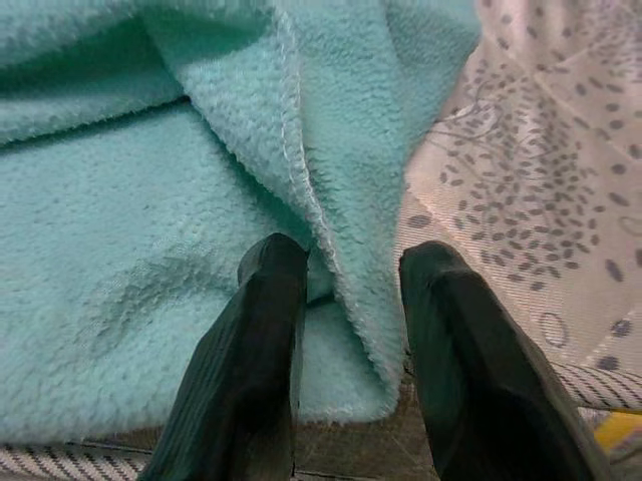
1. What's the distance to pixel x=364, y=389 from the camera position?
0.092 meters
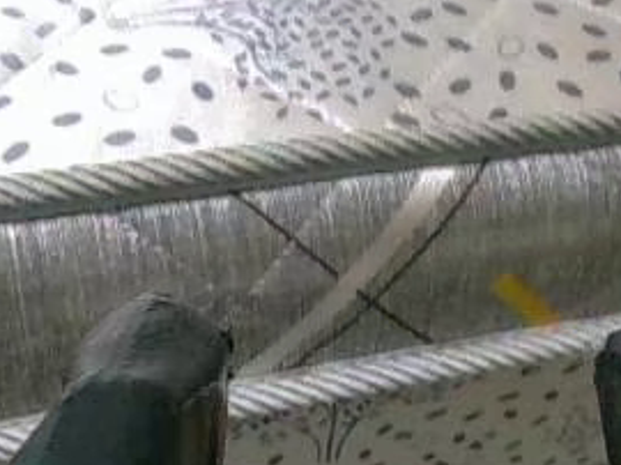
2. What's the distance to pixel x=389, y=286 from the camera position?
0.283 meters
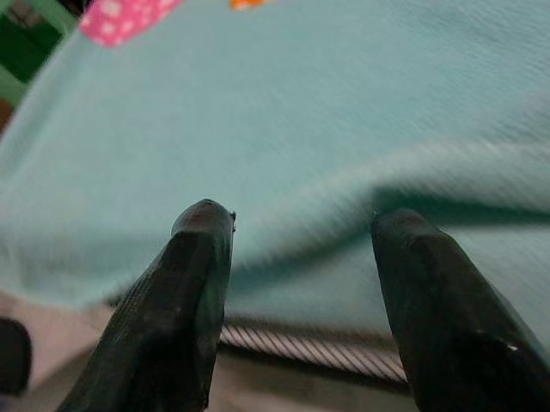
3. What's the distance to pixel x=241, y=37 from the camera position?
0.231 meters
